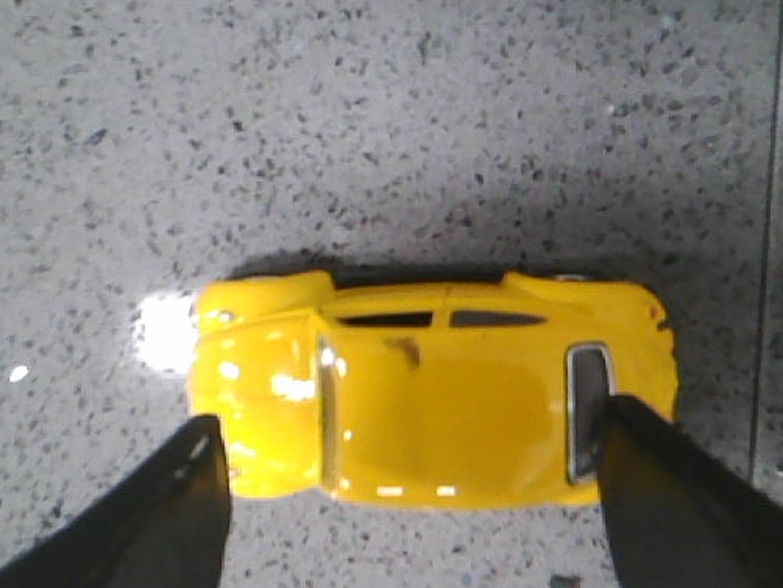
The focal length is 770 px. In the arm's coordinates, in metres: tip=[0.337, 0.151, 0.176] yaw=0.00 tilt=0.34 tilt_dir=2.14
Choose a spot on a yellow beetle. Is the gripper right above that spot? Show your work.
Yellow beetle: at (437, 395)
Where the gripper would land: (452, 414)
Error right in the picture ≈ -0.002 m
Error up in the picture ≈ 0.004 m
Picture right, in the arm's axes = (cos(yaw), sin(yaw)) = (cos(0.00), sin(0.00)) = (1.000, 0.000)
Picture up, in the arm's axes = (-sin(yaw), cos(yaw)) = (0.000, 1.000)
Move = error right × picture right + error up × picture up = -0.002 × (1.000, 0.000) + 0.004 × (0.000, 1.000) = (-0.002, 0.004) m
New position = tip + move = (0.337, 0.151) + (-0.002, 0.004) = (0.335, 0.155) m
Length of the move = √((-0.002)² + 0.004²) = 0.004 m
Lined up (within 0.02 m)? 0.004 < 0.02, so yes
